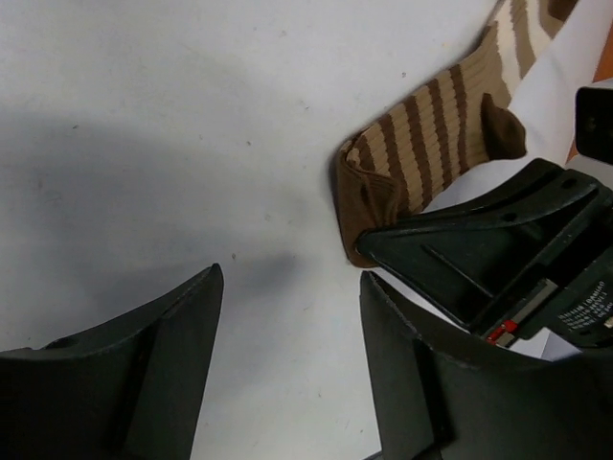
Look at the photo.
Seen from the wrist camera, the brown-and-tan striped fabric sock is offset from the fingertips by 10 centimetres to the right.
